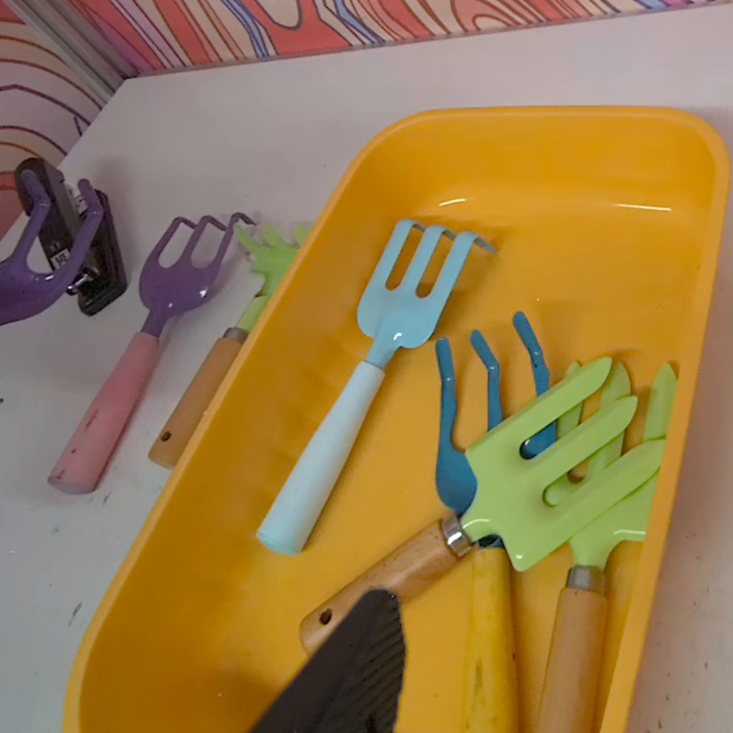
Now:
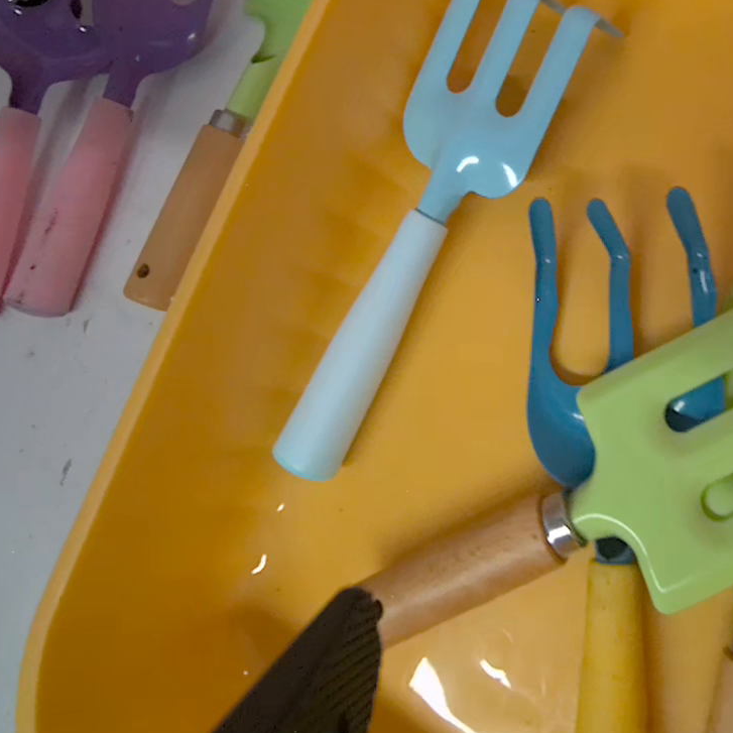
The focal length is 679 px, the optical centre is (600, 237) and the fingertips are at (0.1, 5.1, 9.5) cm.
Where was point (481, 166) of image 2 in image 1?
[406, 334]
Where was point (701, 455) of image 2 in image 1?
[542, 469]
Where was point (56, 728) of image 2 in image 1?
[92, 716]
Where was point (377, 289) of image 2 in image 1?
[336, 415]
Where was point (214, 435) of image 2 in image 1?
[217, 517]
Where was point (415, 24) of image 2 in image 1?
[367, 256]
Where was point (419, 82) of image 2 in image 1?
[369, 287]
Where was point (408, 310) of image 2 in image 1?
[358, 427]
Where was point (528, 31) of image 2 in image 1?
[435, 250]
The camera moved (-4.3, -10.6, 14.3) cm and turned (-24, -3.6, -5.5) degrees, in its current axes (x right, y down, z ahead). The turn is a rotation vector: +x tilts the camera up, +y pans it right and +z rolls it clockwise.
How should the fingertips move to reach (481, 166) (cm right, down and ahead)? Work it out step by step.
Match in image 1: (406, 334)
Lens distortion: small, but non-square pixels can throw off triangulation
Estimated depth: about 25.8 cm
Right of the camera: about -4.5 cm
Down from the camera: about -2.5 cm
From the fingertips = (right, down, depth) - fingertips = (-4.5, -2.5, 25.8) - (0.1, 5.1, 9.5) = (-4.6, -7.6, 16.3) cm
Is that point where the fingertips would close? no
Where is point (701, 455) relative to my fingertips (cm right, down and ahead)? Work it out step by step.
Match in image 1: (542, 469)
Lens distortion: small
Corrected for the turn = (542, 469) rotated by (24, 3.6, 5.5) degrees = (580, 172)
Shift in y = 172 - 455 = -283 px
Pixels from centre = 172 - 237 = -65 px
Depth = (focal length * move down - pixels from centre * move ahead) / shift = (679 * (-10.6) - (-65) * 14.3) / (-283) = (-7197.4 - (-929.5)) / (-283) = -6267.9 / (-283) = 22.1 cm
Right of the camera: about 3.3 cm
Down from the camera: about 6.6 cm
From the fingertips = (right, down, depth) - fingertips = (3.3, 6.6, 22.1) - (0.1, 5.1, 9.5) = (3.2, 1.5, 12.6) cm
Is that point where the fingertips would close? no
